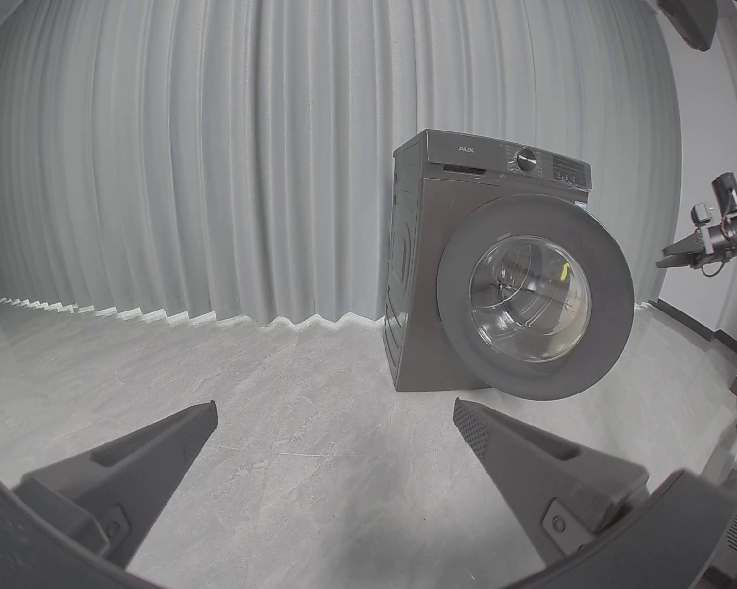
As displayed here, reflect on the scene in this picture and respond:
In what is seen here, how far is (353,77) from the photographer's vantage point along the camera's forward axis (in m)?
0.861

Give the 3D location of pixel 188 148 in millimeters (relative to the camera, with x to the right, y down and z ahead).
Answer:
(-804, -667, 851)

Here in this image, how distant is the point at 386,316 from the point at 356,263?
0.297 metres

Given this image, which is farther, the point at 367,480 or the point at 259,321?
the point at 259,321

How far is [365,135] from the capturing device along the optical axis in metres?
0.965

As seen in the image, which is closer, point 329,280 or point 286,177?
point 286,177

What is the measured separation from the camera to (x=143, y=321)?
1106 millimetres

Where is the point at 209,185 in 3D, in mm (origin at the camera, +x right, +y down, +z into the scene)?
(-705, -495, 931)

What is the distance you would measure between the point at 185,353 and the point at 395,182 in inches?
46.06

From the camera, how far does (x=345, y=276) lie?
1249mm

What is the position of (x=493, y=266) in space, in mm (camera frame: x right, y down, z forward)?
(364, -77, 702)

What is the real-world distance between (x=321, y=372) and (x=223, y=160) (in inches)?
40.66

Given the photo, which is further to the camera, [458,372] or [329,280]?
[329,280]

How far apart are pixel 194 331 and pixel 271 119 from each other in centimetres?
109.9

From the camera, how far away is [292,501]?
1.640 feet

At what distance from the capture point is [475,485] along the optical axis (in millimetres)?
569

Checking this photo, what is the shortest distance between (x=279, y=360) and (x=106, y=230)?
1.228m

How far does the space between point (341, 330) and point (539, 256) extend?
35.86 inches

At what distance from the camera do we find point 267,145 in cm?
92.4

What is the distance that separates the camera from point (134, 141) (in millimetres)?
767

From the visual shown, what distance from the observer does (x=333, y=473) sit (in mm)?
590
